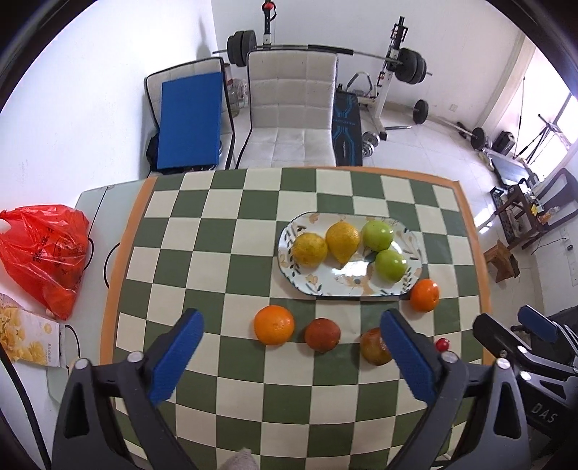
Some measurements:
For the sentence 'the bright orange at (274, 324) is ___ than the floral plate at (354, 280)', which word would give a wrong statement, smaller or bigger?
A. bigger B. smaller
A. bigger
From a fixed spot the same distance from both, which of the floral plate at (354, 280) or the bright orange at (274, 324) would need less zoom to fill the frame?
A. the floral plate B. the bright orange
A. the floral plate
